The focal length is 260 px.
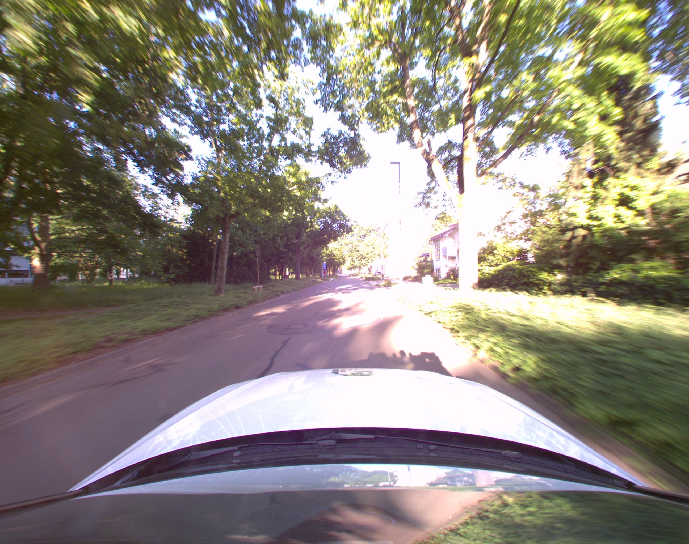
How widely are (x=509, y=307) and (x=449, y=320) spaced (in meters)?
1.46

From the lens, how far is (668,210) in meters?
7.18

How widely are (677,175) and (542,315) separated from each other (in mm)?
9297

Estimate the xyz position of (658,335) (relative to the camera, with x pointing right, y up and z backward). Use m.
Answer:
(3.24, -0.68, -2.70)

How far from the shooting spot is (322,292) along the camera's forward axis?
20.5 meters

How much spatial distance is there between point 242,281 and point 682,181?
29.5 m

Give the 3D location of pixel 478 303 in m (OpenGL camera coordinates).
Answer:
(2.86, -0.72, -5.71)

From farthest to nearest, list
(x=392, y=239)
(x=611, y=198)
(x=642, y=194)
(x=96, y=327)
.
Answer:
(x=392, y=239)
(x=611, y=198)
(x=642, y=194)
(x=96, y=327)

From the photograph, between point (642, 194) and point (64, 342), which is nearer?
point (64, 342)

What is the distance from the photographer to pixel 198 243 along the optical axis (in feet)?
75.7

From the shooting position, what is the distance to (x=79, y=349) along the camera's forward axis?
4816 mm

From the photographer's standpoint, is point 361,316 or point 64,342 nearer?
point 64,342

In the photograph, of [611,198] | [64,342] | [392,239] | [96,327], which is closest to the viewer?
[64,342]

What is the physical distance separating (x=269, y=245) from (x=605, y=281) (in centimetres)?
3006

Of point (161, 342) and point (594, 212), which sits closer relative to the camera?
point (161, 342)

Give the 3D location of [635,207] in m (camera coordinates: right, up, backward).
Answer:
(8.56, 1.86, -7.71)

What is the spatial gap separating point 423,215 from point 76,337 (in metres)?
14.7

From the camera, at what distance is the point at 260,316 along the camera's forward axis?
9.58 metres

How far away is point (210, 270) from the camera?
22248 mm

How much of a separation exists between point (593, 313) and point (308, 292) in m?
18.7

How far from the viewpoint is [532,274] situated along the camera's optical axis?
10473mm

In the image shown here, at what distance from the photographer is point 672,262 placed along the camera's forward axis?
269 inches

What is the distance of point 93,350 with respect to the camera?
5.10 m
